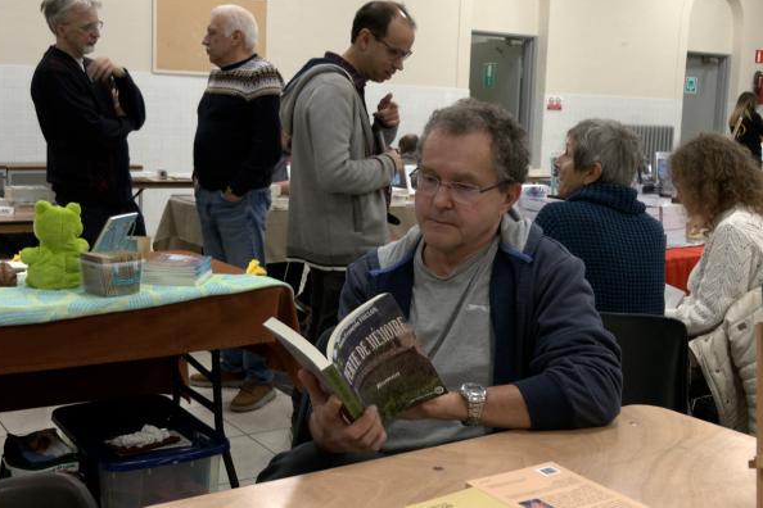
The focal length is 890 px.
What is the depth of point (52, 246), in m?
2.426
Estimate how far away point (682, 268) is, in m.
3.900
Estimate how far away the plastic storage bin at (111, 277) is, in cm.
237.1
